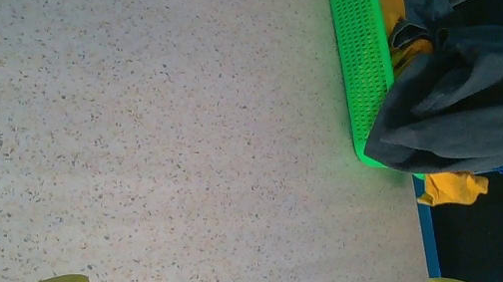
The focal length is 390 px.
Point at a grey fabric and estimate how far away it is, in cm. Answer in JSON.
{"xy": [486, 79], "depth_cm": 45.8}
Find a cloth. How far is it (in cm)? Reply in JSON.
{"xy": [457, 188], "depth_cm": 53.8}
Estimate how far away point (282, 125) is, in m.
0.501
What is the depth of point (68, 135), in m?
0.322
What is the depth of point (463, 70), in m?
0.475
